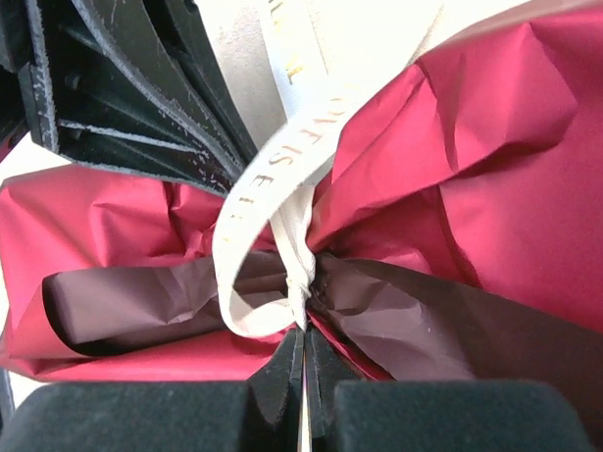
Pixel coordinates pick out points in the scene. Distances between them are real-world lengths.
how far between pixel 63,113 and pixel 199,60

49 mm

how far between pixel 48,71 and pixel 110,316

87 mm

how far between pixel 266,125 and pixel 282,118

10 mm

Please determine whether pixel 282,118 is closer to the camera than pixel 110,316. Reply YES or NO.

NO

Need depth of pixel 63,113 from the camera.

145 mm

Which is further into the scene, pixel 48,71 or pixel 266,125?

Pixel 266,125

At what distance from the camera does pixel 199,60 appear?

145 mm

What's the depth of pixel 247,41 in this frame?

220 mm

